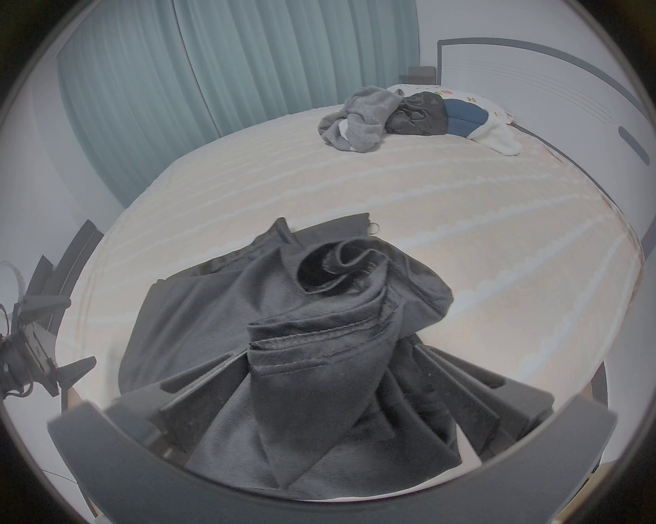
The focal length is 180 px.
Operator: Give me the depth of pixel (x=228, y=138). A rough figure will do. Don't use digits.
Robot: eighty-one centimetres
Operator: What's the distance from my viewpoint to pixel (x=221, y=194)? A rough figure will do. Don't use digits.
Robot: thirty-two centimetres
Operator: Quick one: depth of pixel (x=395, y=143)? A rough figure will do. Don't use digits.
Robot: thirty-three centimetres
Operator: ok so pixel (x=236, y=264) and pixel (x=441, y=163), which one is further away from the camera in this shot
Robot: pixel (x=441, y=163)
Operator: Find the depth of pixel (x=428, y=303). A rough figure will do. Don't use digits.
Robot: eleven centimetres
